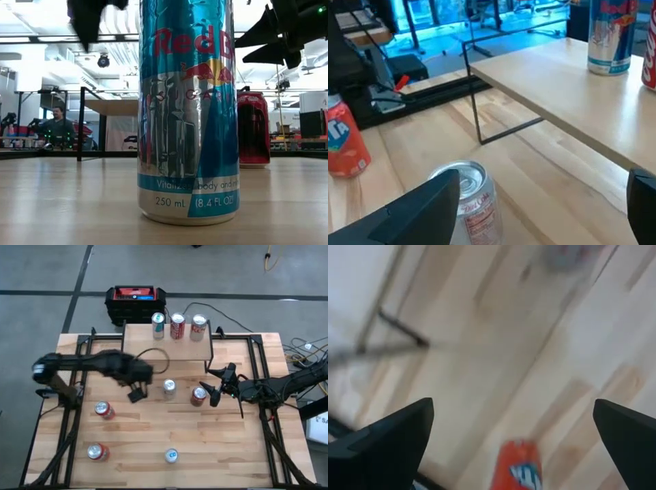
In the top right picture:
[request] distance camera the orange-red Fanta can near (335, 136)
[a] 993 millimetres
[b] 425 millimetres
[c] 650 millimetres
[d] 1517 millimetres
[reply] b
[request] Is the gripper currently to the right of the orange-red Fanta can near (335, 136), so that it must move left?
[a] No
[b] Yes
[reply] b
